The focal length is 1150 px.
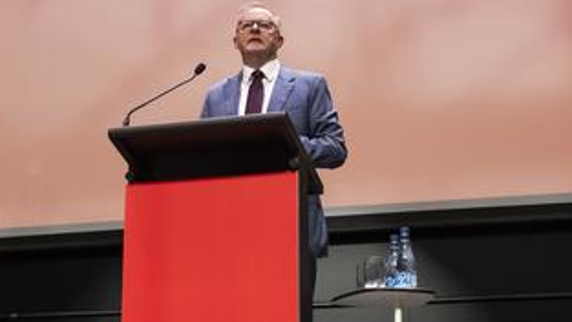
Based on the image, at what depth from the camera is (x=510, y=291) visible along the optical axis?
13.7 feet

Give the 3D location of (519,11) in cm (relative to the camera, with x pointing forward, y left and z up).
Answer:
(409, -83, 53)

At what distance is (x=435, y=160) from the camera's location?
4.11 meters

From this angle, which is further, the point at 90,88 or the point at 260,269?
the point at 90,88

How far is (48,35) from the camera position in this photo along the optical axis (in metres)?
4.65

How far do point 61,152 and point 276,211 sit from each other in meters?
2.67

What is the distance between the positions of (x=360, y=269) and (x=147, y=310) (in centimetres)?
190

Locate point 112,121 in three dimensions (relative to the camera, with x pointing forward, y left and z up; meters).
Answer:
(4.48, 0.68, 0.15)

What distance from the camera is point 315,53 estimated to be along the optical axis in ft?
14.1

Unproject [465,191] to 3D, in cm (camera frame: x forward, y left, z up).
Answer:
(406, -63, -11)

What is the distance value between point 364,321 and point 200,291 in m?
2.39

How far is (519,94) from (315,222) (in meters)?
1.51

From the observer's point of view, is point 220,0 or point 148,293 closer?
point 148,293

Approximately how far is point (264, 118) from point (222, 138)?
0.11 m

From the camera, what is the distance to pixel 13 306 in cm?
474

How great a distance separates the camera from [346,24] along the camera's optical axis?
4.27 metres

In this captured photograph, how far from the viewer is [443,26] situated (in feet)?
13.7

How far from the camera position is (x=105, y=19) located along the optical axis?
4.58 meters

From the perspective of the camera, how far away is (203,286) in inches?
78.4

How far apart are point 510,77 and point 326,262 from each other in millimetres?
987

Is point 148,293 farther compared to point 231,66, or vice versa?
point 231,66
